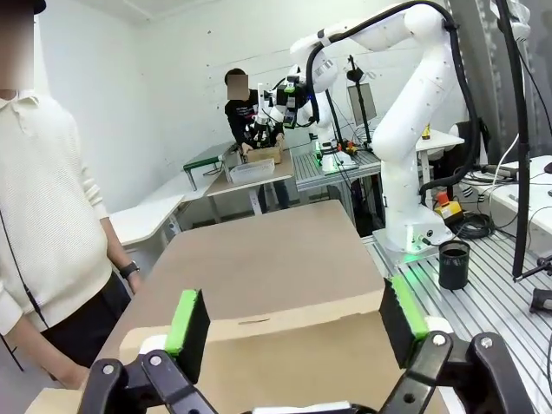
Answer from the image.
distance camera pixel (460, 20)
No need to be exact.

266 cm, roughly.

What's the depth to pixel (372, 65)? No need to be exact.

It's 299 cm away.

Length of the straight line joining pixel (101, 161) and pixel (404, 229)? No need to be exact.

Close to 204 cm.

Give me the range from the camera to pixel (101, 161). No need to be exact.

202 cm from the camera.

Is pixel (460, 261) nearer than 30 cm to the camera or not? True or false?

false

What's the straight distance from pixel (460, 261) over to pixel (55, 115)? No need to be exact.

It comes to 107 cm.

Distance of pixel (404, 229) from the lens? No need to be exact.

Depth: 86 cm.

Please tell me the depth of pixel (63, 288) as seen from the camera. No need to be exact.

Looks like 59 cm.

